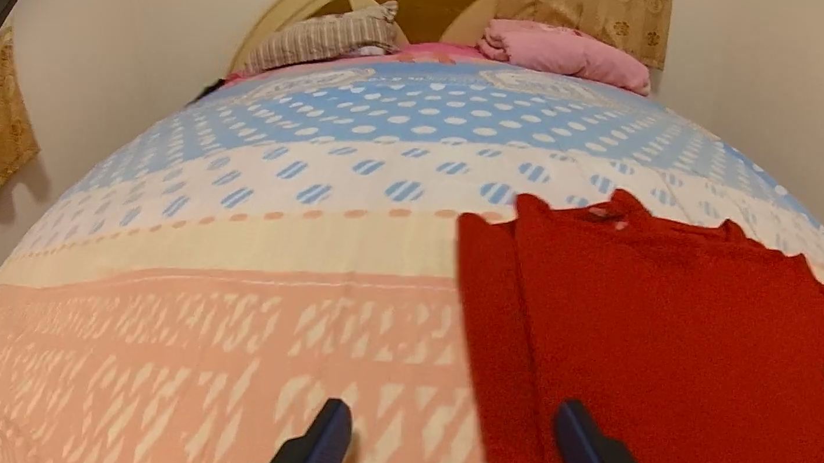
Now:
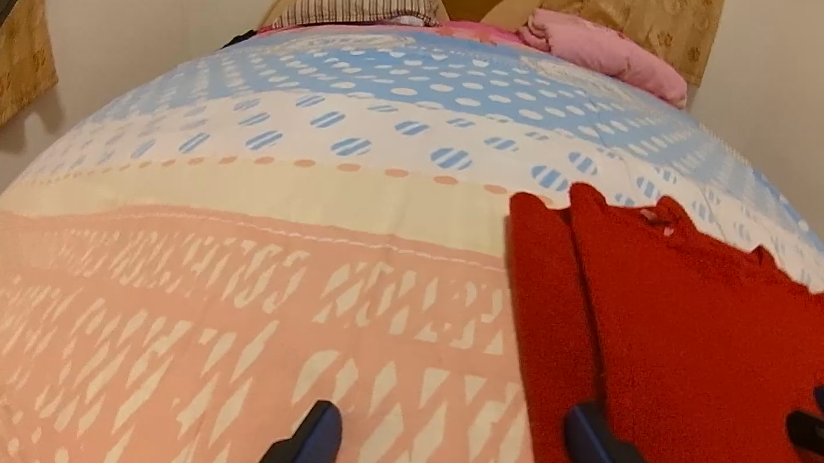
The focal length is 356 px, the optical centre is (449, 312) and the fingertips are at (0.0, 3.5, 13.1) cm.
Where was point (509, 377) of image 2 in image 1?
[458, 383]
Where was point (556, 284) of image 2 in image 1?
[501, 294]
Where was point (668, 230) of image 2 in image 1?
[621, 223]
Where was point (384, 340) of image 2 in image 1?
[347, 364]
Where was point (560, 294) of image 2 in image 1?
[505, 303]
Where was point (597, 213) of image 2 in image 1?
[542, 221]
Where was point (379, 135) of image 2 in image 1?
[338, 179]
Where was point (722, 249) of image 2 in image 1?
[680, 232]
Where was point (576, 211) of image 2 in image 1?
[520, 223]
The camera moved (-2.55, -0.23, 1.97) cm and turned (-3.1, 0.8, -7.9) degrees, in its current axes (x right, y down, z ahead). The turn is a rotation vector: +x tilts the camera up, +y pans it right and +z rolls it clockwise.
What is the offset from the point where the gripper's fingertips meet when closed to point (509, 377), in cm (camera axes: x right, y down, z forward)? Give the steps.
Match in image 1: (458, 383)
Lens distortion: small
Without the rotation = (458, 383) rotated by (3.1, -0.8, 7.9) degrees = (445, 363)
Shift in x = 445 - 509 = -64 px
Pixels from centre = 445 - 449 = -4 px
Depth = (focal length * move right - pixels from centre * move ahead) / shift = (356 * (-2.55) - (-4) * 1.97) / (-64) = (-907.8 - (-7.88)) / (-64) = -899.92 / (-64) = 14.1 cm
Right of the camera = (x - centre x) * depth / focal length = (509 - 449) * 14.1 / 356 = 2.4 cm
Down from the camera = (y - centre y) * depth / focal length = (377 - 312) * 14.1 / 356 = 2.6 cm
Offset = (right, down, depth) - fingertips = (2.4, 2.6, 14.1) - (0.0, 3.5, 13.1) = (2.4, -0.9, 1.0) cm
Between the fingers? maybe
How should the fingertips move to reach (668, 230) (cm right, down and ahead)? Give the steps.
Match in image 1: (621, 223)
Lens distortion: too large to triangulate
Estimated depth ~ 22.0 cm
Right of the camera ~ 16.0 cm
Down from the camera ~ -6.0 cm
Offset = (right, down, depth) - fingertips = (16.0, -6.0, 22.0) - (0.0, 3.5, 13.1) = (16.0, -9.5, 8.9) cm
Between the fingers? no
